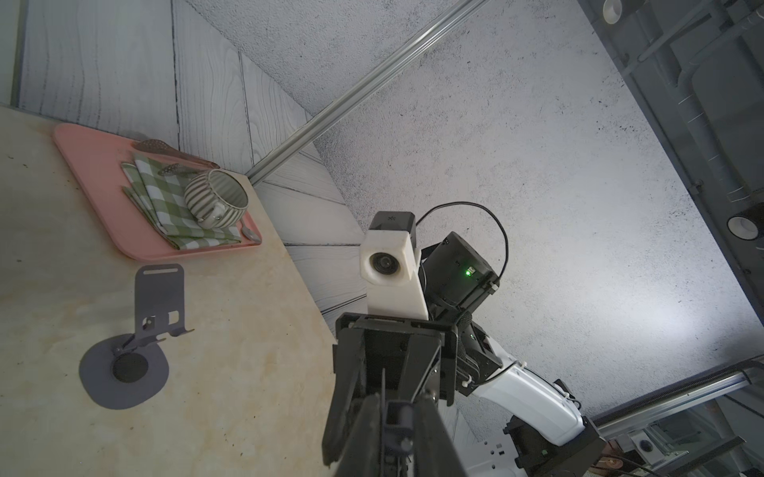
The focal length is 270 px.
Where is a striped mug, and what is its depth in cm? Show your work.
Pixel: (216, 197)
Edge pixels: (193, 215), (240, 183)
Size in the image = sqrt((240 - 193)^2 + (215 - 183)^2) = 57 px
True size: about 10.4 cm
Depth = focal length * true size / size in the image = 270 * 10.4 / 57 = 49.3 cm
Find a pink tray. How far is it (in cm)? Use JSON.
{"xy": [94, 151], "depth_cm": 40.7}
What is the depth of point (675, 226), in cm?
60.4
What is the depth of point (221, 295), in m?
0.496
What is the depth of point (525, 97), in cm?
64.7
